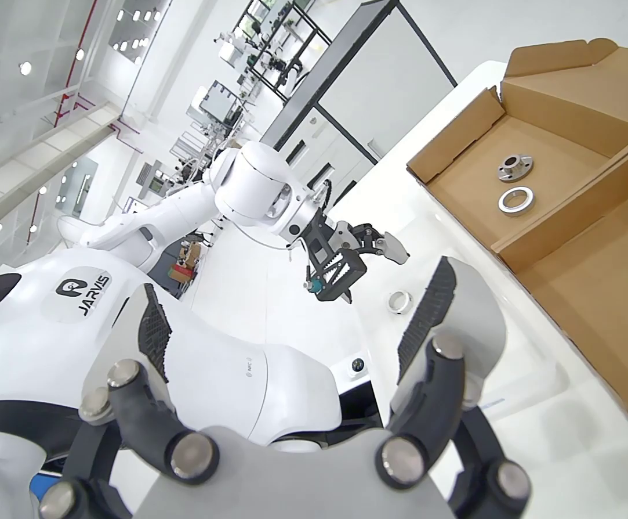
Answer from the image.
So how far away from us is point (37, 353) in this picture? It's 28.5 centimeters away.
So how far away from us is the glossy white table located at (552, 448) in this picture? It's 28.9 centimeters away.
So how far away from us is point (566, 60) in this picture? It's 52.9 centimeters away.
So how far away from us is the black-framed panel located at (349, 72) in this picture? It's 87.4 centimeters away.
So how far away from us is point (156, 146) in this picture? It's 550.8 centimeters away.
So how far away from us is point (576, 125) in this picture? It's 41.7 centimeters away.
